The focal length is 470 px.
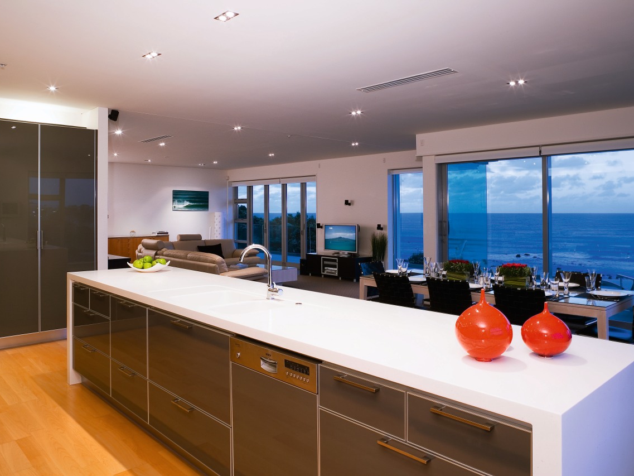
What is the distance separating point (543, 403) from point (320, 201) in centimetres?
1015

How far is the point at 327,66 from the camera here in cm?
400

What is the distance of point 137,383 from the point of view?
9.79ft

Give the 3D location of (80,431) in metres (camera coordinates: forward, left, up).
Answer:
(3.08, 1.56, -1.27)

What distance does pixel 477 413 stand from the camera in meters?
1.32

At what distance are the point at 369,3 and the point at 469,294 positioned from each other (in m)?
2.59

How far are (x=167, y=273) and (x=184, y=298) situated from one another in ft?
4.68

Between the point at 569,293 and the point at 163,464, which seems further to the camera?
the point at 569,293

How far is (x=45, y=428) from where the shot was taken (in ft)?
10.2

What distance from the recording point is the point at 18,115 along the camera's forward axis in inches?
203

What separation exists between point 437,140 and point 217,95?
12.5ft

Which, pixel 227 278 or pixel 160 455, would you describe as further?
pixel 227 278

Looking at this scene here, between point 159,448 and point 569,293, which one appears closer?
point 159,448

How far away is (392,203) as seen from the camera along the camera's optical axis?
9.96 m

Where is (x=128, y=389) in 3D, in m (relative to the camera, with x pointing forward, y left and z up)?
(3.10, 1.24, -1.00)

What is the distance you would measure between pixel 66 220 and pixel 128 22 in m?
2.96

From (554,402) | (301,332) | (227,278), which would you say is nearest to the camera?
(554,402)

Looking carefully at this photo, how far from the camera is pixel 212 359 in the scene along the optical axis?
2354 mm

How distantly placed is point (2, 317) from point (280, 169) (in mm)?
8146

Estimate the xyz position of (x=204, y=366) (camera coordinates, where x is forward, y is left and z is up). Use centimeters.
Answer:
(241, 57, -66)

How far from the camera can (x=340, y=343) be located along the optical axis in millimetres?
1811

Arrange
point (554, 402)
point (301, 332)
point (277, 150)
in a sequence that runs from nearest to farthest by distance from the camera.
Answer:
1. point (554, 402)
2. point (301, 332)
3. point (277, 150)

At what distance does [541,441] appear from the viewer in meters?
1.19
